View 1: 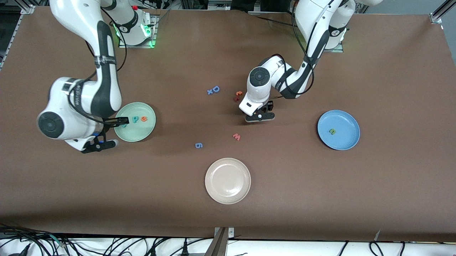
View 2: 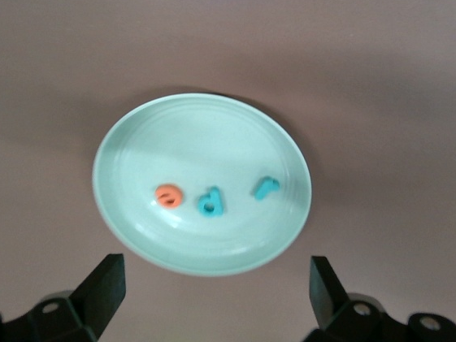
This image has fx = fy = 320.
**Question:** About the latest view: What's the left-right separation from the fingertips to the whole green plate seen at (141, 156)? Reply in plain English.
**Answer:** The side offset from the fingertips to the whole green plate seen at (141, 156) works out to 8.0 cm left.

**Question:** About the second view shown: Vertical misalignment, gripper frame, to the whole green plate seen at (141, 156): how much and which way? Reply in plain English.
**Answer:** From the hand camera's perspective, the whole green plate seen at (141, 156) is offset from the gripper centerline by 3.7 cm up.

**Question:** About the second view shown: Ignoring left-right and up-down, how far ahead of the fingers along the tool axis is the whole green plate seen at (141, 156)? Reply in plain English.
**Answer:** The along-axis distance from the fingertips to the whole green plate seen at (141, 156) works out to 13.5 cm.

